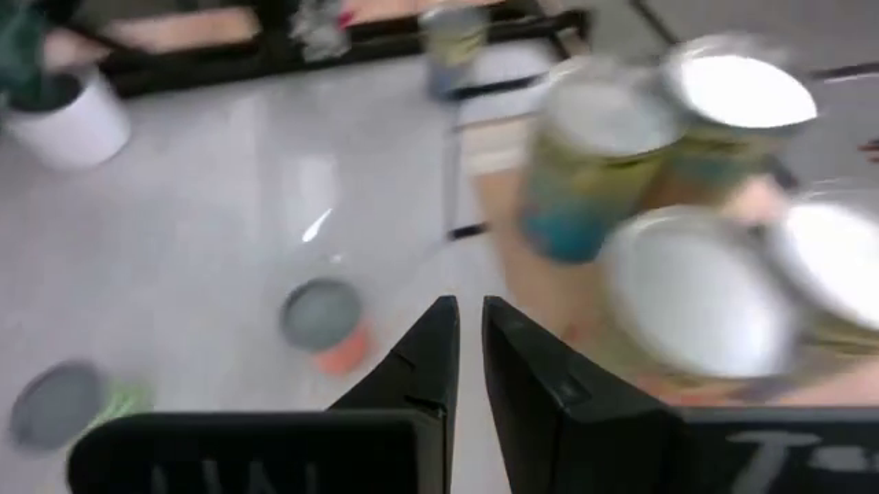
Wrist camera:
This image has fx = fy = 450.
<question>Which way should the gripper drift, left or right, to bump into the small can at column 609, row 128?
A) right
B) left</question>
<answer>A</answer>
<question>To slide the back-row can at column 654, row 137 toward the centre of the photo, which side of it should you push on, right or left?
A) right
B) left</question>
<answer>A</answer>
